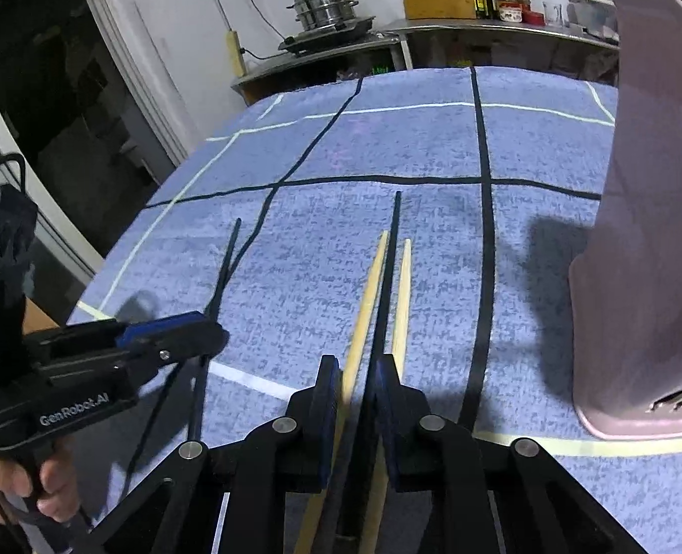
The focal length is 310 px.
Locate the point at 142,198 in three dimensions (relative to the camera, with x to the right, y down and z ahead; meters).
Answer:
(-1.800, -0.723, 2.313)

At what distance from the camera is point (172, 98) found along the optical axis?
0.90 m

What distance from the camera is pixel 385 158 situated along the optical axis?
0.23 m

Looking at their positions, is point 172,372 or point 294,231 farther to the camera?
point 294,231

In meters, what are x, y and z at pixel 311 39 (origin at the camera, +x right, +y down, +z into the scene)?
(-0.121, -0.894, 0.900)

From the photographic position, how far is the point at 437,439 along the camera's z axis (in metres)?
0.07

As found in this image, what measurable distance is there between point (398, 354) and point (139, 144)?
82.80 inches

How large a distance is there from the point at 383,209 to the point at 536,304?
0.363 ft

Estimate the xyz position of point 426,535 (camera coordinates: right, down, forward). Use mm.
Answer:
(30, 94, 79)

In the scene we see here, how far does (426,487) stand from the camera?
6.2 centimetres

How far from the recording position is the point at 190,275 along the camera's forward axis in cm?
21.6

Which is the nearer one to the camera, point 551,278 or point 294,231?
point 551,278

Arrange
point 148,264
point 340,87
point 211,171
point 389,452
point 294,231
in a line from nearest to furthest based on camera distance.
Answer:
1. point 389,452
2. point 294,231
3. point 148,264
4. point 211,171
5. point 340,87

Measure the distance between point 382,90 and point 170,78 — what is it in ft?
3.26

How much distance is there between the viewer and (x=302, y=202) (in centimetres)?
22.6

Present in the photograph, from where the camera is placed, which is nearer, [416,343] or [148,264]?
[416,343]

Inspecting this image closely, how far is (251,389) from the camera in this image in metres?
0.14

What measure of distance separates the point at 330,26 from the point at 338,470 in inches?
50.67

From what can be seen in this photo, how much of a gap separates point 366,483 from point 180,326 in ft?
0.39

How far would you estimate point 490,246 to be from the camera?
0.493ft

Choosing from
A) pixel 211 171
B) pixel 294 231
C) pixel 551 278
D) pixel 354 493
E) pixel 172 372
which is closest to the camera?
pixel 354 493

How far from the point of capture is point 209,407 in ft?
0.46

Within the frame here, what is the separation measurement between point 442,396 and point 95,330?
19.1 centimetres
